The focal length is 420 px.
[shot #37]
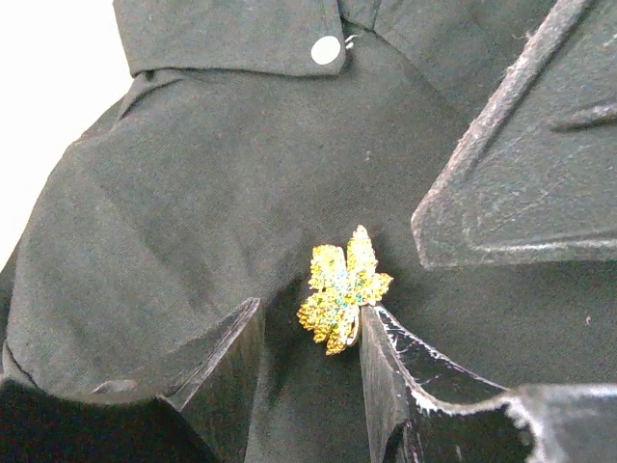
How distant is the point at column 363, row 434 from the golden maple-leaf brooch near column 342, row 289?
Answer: Roughly 4.6 centimeters in a straight line.
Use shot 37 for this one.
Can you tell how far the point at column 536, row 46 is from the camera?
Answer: About 6.0 centimeters.
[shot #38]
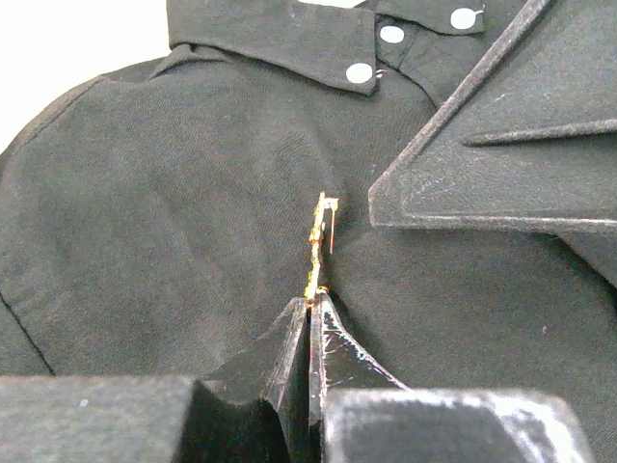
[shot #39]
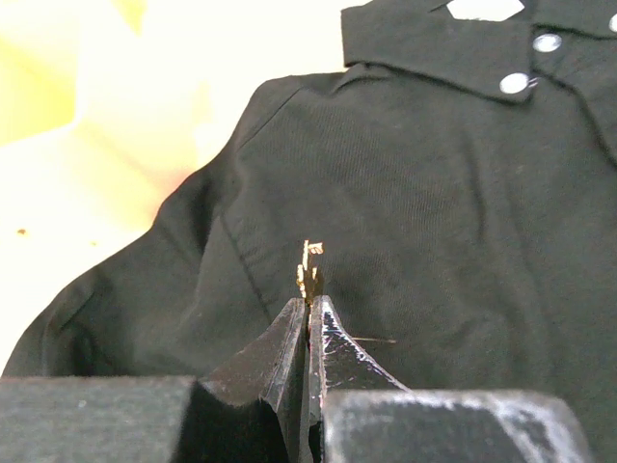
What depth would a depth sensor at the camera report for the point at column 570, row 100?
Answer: It's roughly 19.0 centimeters from the lens.
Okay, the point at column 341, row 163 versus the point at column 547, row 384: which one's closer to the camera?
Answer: That would be the point at column 547, row 384.
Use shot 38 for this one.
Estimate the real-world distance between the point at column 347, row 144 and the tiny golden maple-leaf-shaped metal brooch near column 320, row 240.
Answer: Roughly 4.8 centimeters.
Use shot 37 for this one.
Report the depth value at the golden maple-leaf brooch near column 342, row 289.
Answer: I'd say 13.6 centimeters.
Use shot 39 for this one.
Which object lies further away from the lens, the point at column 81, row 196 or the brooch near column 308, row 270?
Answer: I think the point at column 81, row 196.
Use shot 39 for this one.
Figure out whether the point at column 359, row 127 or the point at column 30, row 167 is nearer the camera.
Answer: Pretty sure it's the point at column 30, row 167.
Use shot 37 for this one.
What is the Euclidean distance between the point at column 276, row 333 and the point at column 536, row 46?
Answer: 11.9 centimeters or so.
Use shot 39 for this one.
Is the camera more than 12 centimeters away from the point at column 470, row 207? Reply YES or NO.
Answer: YES
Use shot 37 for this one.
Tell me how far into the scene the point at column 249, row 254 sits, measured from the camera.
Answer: Maybe 15.8 centimeters.
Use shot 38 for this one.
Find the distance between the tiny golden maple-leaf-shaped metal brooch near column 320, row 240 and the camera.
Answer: Somewhere near 15.5 centimeters.
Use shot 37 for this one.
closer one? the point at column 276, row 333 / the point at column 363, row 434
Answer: The closer one is the point at column 363, row 434.
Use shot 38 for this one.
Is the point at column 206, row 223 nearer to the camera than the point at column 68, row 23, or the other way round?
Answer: The point at column 206, row 223, it seems.
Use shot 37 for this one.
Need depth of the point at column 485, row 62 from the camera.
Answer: 14.4 centimeters or so.
